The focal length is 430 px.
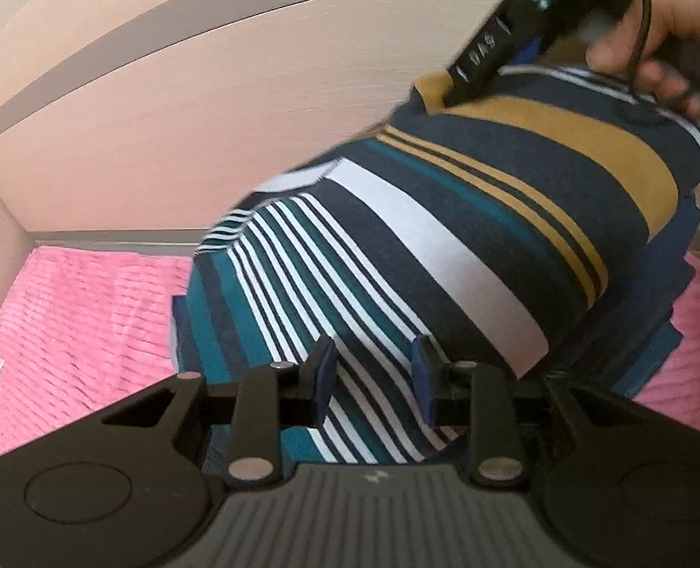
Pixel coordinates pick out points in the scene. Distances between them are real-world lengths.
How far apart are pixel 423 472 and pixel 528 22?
0.208 m

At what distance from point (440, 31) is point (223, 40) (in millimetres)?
220

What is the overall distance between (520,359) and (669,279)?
0.154 meters

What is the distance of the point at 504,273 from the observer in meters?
0.153

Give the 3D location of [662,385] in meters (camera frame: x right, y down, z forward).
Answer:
(0.297, 0.107, 0.322)

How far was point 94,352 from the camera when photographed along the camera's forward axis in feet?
2.069

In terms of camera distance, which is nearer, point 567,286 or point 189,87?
point 567,286

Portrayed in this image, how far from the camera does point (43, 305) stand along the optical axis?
2.520ft

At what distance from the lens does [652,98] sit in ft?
0.542

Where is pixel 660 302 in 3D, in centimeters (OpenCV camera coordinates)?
(19.7, 1.6, 22.0)

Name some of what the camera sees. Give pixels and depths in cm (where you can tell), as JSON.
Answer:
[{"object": "folded striped garment", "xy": [470, 234], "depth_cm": 16.1}, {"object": "grey band", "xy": [212, 5]}, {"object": "pink ribbed blanket", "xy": [70, 336], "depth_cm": 67.6}]

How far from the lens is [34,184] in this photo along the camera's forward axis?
73.1cm

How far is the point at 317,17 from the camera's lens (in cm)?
32.5

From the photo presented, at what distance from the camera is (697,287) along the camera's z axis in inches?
13.84

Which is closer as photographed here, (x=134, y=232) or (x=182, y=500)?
(x=182, y=500)

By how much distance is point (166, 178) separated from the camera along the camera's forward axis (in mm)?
583
